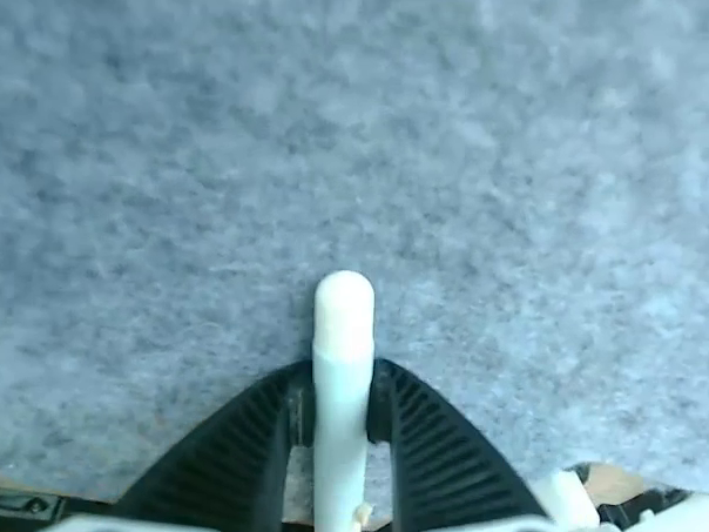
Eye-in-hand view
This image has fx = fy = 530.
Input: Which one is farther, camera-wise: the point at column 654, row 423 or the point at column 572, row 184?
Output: The more distant is the point at column 654, row 423.
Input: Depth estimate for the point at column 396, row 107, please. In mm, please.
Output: It's about 88 millimetres away.
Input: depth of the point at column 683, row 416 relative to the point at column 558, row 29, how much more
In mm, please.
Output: Estimated 54 millimetres.
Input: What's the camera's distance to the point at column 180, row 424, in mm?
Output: Somewhere near 120 millimetres.
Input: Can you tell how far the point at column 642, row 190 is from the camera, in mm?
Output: It's about 101 millimetres away.
